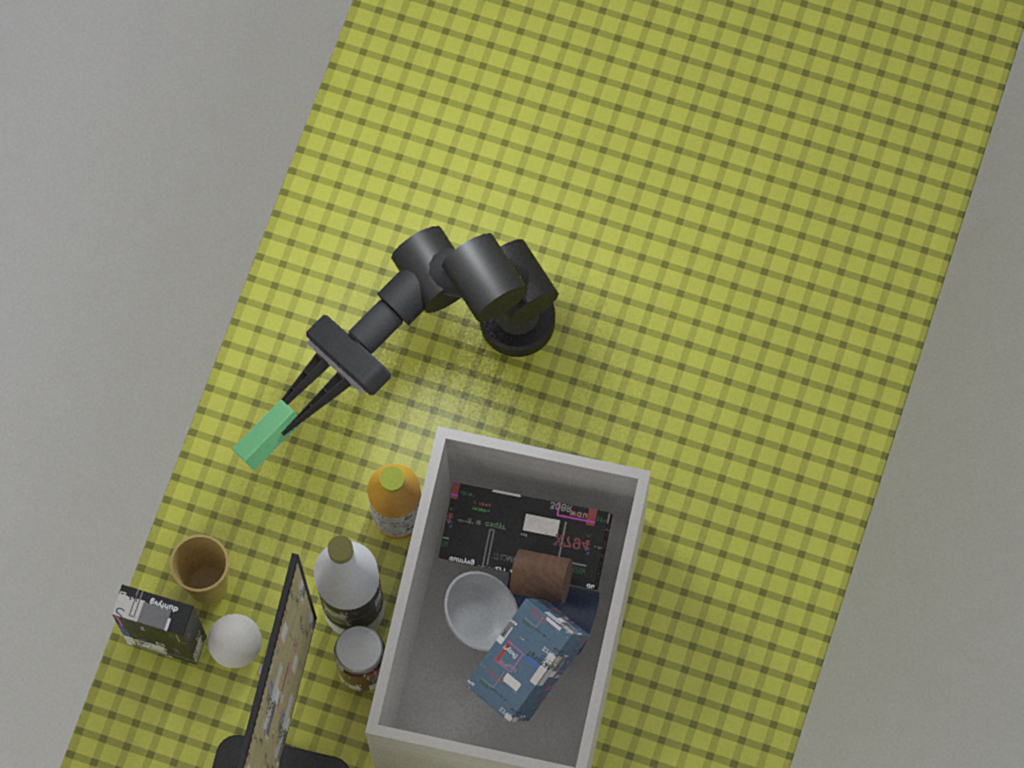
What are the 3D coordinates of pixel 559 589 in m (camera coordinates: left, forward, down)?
(-0.056, 3.909, 0.244)

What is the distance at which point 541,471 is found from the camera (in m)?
3.978

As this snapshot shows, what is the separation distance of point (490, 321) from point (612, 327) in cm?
15.9

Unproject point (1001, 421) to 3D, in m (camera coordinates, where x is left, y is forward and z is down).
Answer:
(-0.736, 4.945, 0.056)

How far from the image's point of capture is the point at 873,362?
164.73 inches

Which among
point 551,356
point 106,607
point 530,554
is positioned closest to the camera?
point 530,554

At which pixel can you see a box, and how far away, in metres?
[527,660], 3.884 metres

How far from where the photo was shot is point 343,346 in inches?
158.09

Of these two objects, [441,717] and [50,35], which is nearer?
[441,717]

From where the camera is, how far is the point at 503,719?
4.050m

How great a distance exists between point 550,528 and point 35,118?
4.912 ft

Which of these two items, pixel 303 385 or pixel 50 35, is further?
pixel 50 35

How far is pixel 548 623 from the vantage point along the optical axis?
3879 millimetres

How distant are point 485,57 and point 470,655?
80.1 cm

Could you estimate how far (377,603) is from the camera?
13.120ft

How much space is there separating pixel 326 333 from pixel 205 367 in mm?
967

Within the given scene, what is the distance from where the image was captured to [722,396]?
4173 millimetres

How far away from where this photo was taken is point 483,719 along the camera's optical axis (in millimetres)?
4050
